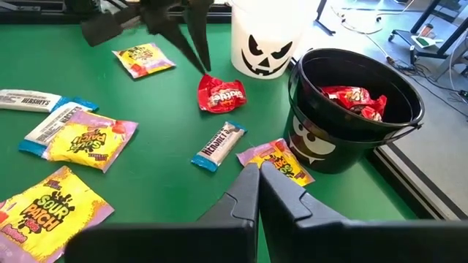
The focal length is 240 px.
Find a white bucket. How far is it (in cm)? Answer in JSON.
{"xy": [270, 21], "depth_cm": 35.8}
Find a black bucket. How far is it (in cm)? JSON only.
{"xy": [329, 66], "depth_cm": 33.7}
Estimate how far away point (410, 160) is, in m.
1.66
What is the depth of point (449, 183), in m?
1.58
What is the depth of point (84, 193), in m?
0.24
